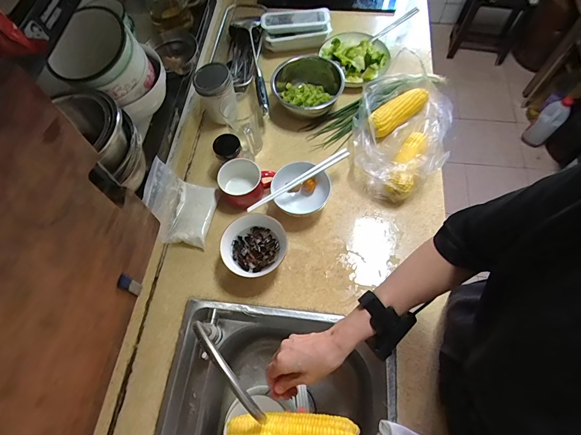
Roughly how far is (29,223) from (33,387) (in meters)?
0.18

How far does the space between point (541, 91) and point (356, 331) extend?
1.83 metres

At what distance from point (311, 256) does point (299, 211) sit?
0.348 ft

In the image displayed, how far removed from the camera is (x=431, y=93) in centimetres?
78.1

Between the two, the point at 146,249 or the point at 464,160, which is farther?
the point at 464,160

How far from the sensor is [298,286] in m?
0.65

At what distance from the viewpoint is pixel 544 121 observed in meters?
1.52

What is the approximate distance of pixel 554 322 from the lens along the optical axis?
268mm

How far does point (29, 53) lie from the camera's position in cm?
34.6

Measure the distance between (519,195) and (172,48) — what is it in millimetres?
770

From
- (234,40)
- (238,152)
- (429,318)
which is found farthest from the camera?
(234,40)

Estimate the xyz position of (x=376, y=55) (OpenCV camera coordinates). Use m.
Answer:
(0.219, -0.411, 0.839)

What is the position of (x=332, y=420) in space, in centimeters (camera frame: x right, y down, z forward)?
(5.4, 26.2, 42.6)

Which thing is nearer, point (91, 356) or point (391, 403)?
point (91, 356)

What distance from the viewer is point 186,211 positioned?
27.75 inches

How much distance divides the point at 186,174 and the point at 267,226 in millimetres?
257

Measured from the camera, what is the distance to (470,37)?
176.5cm

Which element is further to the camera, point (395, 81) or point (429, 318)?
point (395, 81)

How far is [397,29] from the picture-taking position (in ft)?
3.05

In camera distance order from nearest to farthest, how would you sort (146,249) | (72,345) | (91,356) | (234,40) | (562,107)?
(72,345) < (91,356) < (146,249) < (234,40) < (562,107)

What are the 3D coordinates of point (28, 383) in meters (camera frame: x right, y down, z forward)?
(-0.267, 0.169, 0.337)

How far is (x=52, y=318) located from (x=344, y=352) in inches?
13.29

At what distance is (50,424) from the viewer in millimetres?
372
